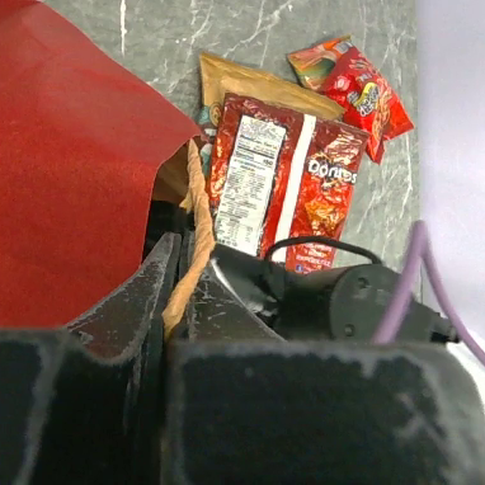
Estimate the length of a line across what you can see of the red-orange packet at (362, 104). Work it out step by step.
Physical size: about 16.7 cm
Endpoints: (313, 47), (392, 138)
Size in the image = sqrt((392 - 313)^2 + (138 - 47)^2) = 121 px
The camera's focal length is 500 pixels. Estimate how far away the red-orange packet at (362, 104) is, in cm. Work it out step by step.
Distance = focal length * physical size / size in the image = 500 * 16.7 / 121 = 69.0 cm
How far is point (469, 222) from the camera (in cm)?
86.2
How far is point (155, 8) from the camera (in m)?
0.54
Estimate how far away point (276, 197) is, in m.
0.55
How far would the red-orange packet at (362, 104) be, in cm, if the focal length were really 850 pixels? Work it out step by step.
Distance = focal length * physical size / size in the image = 850 * 16.7 / 121 = 117.3 cm
